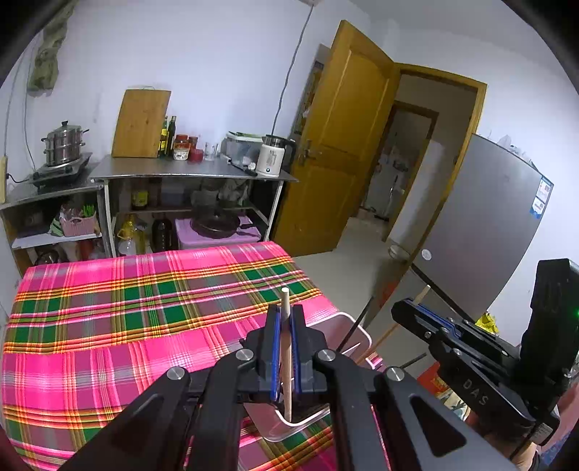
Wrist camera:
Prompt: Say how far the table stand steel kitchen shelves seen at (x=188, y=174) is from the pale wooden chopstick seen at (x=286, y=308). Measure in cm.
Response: About 106.8 cm

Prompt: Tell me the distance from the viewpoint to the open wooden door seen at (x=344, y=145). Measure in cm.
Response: About 150.4 cm

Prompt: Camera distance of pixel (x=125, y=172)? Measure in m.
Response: About 0.811 m

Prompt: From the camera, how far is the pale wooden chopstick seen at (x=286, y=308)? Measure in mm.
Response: About 113 mm

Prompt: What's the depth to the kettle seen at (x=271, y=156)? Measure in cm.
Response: About 117.5 cm

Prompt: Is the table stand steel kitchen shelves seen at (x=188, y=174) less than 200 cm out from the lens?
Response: Yes

